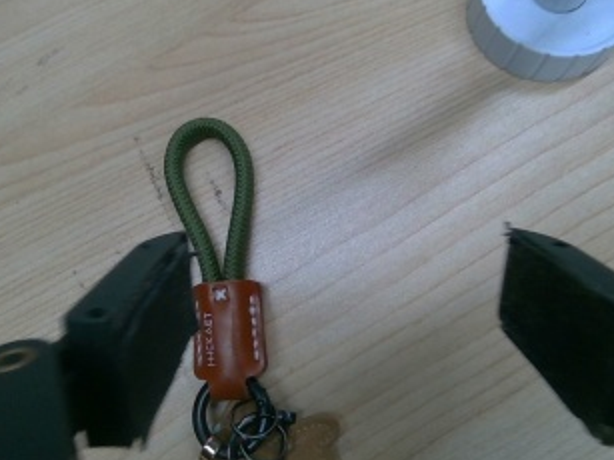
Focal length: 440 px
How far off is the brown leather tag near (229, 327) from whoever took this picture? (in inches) That's 5.7 in.
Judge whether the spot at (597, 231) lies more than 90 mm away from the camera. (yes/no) yes
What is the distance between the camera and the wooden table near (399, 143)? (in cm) Approximately 16.3 cm.
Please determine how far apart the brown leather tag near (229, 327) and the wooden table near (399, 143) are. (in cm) Around 9.1 cm, point to point.
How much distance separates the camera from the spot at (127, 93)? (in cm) Looks like 17.6 cm.
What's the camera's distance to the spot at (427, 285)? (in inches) The camera is 6.0 in from the spot at (427, 285).
